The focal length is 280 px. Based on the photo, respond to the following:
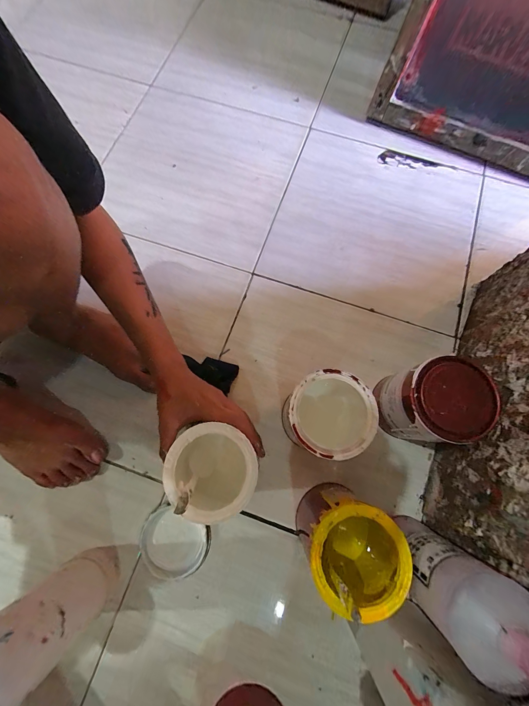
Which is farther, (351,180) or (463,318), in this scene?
(351,180)

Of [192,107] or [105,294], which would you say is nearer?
[105,294]

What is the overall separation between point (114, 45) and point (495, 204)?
39.67 inches

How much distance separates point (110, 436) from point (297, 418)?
325 millimetres

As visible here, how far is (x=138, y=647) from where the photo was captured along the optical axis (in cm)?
39.6

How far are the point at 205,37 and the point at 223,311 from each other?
79.0cm

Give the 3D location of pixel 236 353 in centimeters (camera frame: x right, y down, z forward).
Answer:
(-5.1, 0.0, 50.6)

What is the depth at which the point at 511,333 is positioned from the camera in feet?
1.259

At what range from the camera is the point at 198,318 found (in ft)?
1.708

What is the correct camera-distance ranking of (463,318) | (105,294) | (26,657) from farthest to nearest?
(463,318), (105,294), (26,657)

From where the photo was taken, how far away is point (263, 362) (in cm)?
50.1

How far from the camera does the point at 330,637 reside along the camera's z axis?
39.9 centimetres

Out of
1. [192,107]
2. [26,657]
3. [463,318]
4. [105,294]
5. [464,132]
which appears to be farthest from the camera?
[192,107]

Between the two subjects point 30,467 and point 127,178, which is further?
point 127,178

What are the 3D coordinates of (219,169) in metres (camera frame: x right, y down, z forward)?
(-0.097, -0.399, 0.610)

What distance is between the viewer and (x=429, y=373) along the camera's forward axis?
35.9 centimetres

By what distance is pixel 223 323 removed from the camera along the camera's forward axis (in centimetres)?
52.4

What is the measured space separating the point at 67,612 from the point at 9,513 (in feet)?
0.724

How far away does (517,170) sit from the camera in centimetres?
59.1

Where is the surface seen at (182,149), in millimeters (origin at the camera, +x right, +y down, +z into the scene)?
(-182, -454, 626)

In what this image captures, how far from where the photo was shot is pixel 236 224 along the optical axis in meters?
0.582

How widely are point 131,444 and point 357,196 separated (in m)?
0.652

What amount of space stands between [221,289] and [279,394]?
231 mm
